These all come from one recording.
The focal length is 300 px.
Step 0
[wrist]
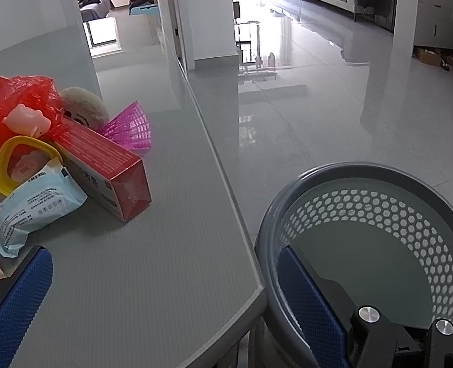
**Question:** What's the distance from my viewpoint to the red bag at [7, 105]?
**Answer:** Approximately 0.24 m.

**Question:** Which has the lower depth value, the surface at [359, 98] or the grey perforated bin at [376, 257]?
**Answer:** The grey perforated bin at [376, 257].

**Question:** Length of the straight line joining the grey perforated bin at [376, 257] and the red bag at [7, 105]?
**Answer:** Approximately 0.51 m.

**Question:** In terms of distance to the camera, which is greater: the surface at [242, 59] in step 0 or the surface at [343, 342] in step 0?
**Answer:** The surface at [242, 59] in step 0.

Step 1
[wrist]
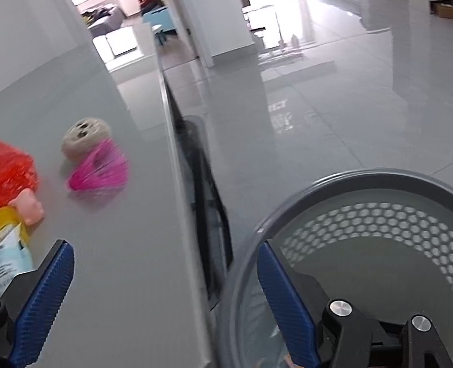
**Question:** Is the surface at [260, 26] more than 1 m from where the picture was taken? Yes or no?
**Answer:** Yes.

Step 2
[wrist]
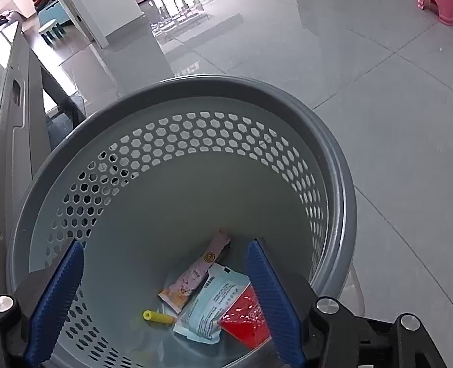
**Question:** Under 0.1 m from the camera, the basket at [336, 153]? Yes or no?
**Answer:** No.

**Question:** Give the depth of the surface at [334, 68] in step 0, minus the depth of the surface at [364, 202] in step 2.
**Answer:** 1.44 m.

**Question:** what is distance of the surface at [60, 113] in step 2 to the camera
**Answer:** Approximately 0.98 m.

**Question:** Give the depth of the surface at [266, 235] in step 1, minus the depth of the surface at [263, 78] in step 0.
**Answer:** -1.94 m.

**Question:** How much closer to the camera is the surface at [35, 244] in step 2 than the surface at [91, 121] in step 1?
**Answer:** 0.14 m.

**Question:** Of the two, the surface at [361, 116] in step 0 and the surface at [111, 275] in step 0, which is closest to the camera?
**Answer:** The surface at [111, 275] in step 0.

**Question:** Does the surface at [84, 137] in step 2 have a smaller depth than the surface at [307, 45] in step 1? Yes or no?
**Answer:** Yes.

